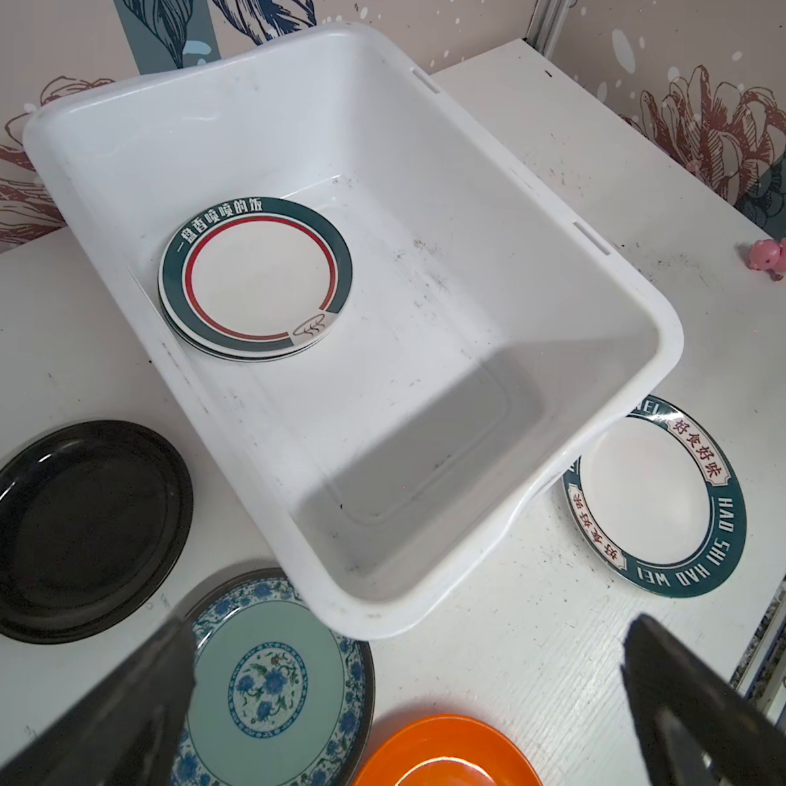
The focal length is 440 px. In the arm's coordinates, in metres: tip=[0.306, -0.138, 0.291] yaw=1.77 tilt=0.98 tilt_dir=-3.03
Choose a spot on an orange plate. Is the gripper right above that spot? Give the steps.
Orange plate: pixel (443, 751)
Going straight down, the gripper lands at: (367, 644)
Gap right in the picture ≈ 0.063 m
Gap up in the picture ≈ -0.061 m
Picture right, in the arm's axes = (cos(yaw), sin(yaw)) = (cos(1.77), sin(1.77)) = (-0.198, 0.980)
Picture up, in the arm's axes = (-sin(yaw), cos(yaw)) = (-0.980, -0.198)
Move = gap right × picture right + gap up × picture up = 0.063 × (-0.198, 0.980) + (-0.061) × (-0.980, -0.198) = (0.047, 0.074) m
Goal = tip + move = (0.306, -0.138) + (0.047, 0.074) = (0.353, -0.064) m
Length of the move = √(0.047² + 0.074²) = 0.088 m
Lined up (within 0.02 m)? 0.088 ≥ 0.02, so no
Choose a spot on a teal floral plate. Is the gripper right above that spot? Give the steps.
Teal floral plate: pixel (278, 718)
Going straight down, the gripper lands at: (367, 644)
Gap right in the picture ≈ -0.052 m
Gap up in the picture ≈ -0.041 m
Picture right, in the arm's axes = (cos(yaw), sin(yaw)) = (cos(1.77), sin(1.77)) = (-0.198, 0.980)
Picture up, in the arm's axes = (-sin(yaw), cos(yaw)) = (-0.980, -0.198)
Move = gap right × picture right + gap up × picture up = -0.052 × (-0.198, 0.980) + (-0.041) × (-0.980, -0.198) = (0.050, -0.043) m
Goal = tip + move = (0.306, -0.138) + (0.050, -0.043) = (0.356, -0.181) m
Length of the move = √(0.050² + (-0.043)²) = 0.066 m
Lined up (within 0.02 m)? 0.066 ≥ 0.02, so no
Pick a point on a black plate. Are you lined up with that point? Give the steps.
Black plate: pixel (77, 530)
Going straight down, the gripper lands at: (367, 644)
Gap right in the picture ≈ -0.214 m
Gap up in the picture ≈ 0.074 m
Picture right, in the arm's axes = (cos(yaw), sin(yaw)) = (cos(1.77), sin(1.77)) = (-0.198, 0.980)
Picture up, in the arm's axes = (-sin(yaw), cos(yaw)) = (-0.980, -0.198)
Move = gap right × picture right + gap up × picture up = -0.214 × (-0.198, 0.980) + 0.074 × (-0.980, -0.198) = (-0.030, -0.224) m
Goal = tip + move = (0.306, -0.138) + (-0.030, -0.224) = (0.276, -0.362) m
Length of the move = √((-0.030)² + (-0.224)²) = 0.226 m
Lined up (within 0.02 m)? 0.226 ≥ 0.02, so no
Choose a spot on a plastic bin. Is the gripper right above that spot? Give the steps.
Plastic bin: pixel (387, 443)
Going straight down, the gripper lands at: (367, 644)
Gap right in the picture ≈ 0.021 m
Gap up in the picture ≈ 0.152 m
Picture right, in the arm's axes = (cos(yaw), sin(yaw)) = (cos(1.77), sin(1.77)) = (-0.198, 0.980)
Picture up, in the arm's axes = (-sin(yaw), cos(yaw)) = (-0.980, -0.198)
Move = gap right × picture right + gap up × picture up = 0.021 × (-0.198, 0.980) + 0.152 × (-0.980, -0.198) = (-0.153, -0.010) m
Goal = tip + move = (0.306, -0.138) + (-0.153, -0.010) = (0.153, -0.148) m
Length of the move = √((-0.153)² + (-0.010)²) = 0.153 m
Lined up (within 0.02 m)? 0.153 ≥ 0.02, so no
